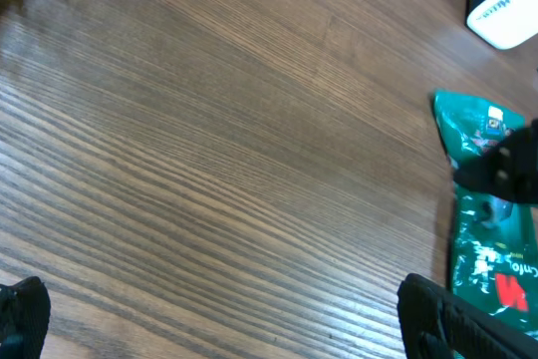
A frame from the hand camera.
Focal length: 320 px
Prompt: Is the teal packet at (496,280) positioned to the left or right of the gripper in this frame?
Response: right

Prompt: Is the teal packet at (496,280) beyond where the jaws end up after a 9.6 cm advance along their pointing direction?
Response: yes

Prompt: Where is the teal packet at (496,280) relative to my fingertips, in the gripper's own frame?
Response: right: 26.7 cm / down: 15.9 cm / forward: 17.3 cm

